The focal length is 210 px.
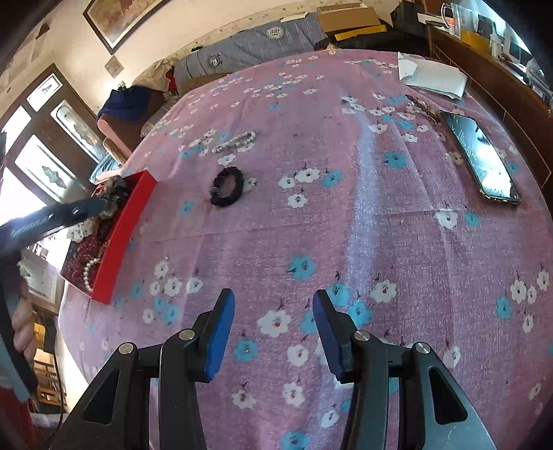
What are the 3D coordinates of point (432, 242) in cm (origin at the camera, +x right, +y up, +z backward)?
(13.8, -0.3, -14.5)

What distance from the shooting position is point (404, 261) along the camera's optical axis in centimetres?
14.9

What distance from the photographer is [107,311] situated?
0.777 feet

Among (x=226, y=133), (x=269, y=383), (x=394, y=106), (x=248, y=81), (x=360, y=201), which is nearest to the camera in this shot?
(x=269, y=383)

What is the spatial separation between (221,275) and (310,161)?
0.160 m

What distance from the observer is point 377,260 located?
0.516ft

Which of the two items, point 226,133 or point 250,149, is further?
point 226,133

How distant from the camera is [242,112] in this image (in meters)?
0.357

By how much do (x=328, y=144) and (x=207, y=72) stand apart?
5.856 ft

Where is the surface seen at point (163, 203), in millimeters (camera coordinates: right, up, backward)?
(-171, 56, -297)

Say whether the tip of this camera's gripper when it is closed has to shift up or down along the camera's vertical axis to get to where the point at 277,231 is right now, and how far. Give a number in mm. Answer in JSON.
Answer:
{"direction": "up", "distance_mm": 44}

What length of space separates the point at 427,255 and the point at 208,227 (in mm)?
224

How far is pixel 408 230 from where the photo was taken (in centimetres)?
15.8

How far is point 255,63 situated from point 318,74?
1.269m

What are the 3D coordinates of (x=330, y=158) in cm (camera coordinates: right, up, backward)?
(6.6, 9.1, -22.4)

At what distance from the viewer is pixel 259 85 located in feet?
1.351

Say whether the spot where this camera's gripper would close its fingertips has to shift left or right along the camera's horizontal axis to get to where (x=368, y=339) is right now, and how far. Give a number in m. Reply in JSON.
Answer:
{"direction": "right", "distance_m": 0.036}

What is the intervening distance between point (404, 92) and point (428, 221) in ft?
0.865

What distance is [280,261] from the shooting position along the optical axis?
18.7cm

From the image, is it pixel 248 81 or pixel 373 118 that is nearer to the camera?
pixel 373 118

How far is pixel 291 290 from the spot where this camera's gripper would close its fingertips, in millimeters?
44

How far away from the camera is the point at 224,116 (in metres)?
0.373

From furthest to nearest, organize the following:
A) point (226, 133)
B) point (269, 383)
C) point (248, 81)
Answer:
point (248, 81), point (226, 133), point (269, 383)

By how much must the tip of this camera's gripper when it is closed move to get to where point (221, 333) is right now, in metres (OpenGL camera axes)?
(-0.024, -0.005, 0.044)

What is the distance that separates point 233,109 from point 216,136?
9.9cm

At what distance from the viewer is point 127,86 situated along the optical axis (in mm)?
1210

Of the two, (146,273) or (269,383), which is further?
(146,273)
